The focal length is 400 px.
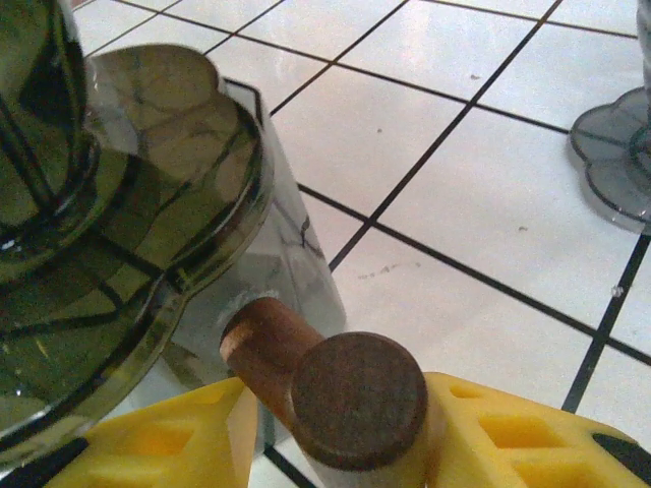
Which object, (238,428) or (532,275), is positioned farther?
(532,275)

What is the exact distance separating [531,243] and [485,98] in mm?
101

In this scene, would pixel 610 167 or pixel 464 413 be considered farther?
pixel 610 167

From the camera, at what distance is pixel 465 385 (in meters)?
0.081

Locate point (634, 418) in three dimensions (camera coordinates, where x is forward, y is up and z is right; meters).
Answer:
(0.125, -0.054, 0.097)

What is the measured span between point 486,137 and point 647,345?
118mm

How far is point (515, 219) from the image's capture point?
0.175 m

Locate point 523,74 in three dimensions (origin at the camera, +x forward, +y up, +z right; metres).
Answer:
(0.233, 0.102, 0.116)

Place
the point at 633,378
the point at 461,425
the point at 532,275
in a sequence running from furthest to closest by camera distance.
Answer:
the point at 532,275 > the point at 633,378 > the point at 461,425

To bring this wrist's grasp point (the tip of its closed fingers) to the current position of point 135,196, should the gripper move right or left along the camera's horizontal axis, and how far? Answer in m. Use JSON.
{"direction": "left", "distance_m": 0.034}

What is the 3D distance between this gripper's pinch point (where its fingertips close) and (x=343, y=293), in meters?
0.075

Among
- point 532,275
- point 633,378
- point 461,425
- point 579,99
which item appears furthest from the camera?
point 579,99

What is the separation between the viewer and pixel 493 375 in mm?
139

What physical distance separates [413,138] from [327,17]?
0.158m

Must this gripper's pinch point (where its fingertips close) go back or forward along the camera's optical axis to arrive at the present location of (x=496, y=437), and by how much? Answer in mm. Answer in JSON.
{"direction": "back", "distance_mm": 23}

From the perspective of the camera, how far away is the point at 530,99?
0.220m

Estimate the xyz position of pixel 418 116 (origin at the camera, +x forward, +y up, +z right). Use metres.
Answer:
(0.224, 0.074, 0.052)

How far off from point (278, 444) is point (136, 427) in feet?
0.257

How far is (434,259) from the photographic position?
17.0 cm

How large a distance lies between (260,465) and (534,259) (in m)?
0.130

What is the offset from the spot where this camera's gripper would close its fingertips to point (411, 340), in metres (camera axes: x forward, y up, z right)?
(0.058, 0.000, 0.030)

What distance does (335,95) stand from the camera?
0.812 ft

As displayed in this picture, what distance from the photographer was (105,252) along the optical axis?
0.063 metres

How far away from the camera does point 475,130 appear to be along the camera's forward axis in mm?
212

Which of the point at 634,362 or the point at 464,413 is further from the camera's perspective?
the point at 634,362

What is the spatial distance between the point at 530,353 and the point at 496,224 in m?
0.059

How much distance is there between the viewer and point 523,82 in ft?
0.751
